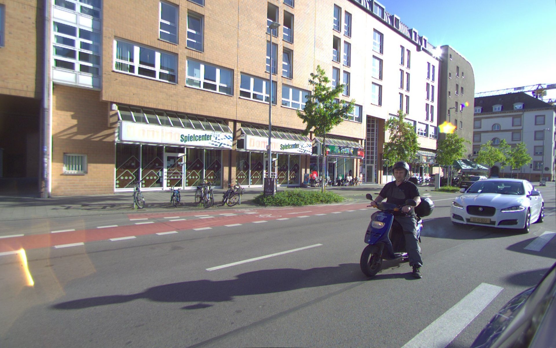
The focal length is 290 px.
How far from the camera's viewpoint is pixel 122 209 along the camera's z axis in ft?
36.2

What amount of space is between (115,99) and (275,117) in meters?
10.9

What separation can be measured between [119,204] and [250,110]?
434 inches

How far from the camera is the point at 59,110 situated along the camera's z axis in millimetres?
14014

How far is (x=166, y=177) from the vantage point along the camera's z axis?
692 inches

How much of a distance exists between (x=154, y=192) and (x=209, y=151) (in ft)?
15.1

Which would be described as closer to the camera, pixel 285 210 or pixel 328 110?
pixel 285 210

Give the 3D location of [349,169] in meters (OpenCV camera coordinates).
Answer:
(7.97, -0.09, 30.36)

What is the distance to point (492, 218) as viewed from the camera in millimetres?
7729

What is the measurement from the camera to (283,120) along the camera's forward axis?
22.5 m

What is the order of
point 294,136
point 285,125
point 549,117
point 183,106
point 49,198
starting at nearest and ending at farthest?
point 49,198 → point 183,106 → point 285,125 → point 294,136 → point 549,117

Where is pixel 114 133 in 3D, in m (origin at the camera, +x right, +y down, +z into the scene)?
(-8.67, -1.92, 15.58)

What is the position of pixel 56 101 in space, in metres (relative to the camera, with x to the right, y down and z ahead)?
(-10.53, -3.21, 13.92)

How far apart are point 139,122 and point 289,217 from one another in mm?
10203

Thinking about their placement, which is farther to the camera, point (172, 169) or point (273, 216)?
point (172, 169)

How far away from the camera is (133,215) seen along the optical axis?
10044mm

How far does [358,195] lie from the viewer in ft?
65.1

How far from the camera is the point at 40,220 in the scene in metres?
8.76

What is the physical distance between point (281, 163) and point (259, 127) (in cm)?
342

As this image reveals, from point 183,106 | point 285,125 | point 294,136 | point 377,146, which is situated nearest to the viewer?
point 183,106

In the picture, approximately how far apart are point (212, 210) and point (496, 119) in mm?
77862

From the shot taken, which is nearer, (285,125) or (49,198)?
(49,198)

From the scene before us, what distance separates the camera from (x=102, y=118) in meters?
15.2
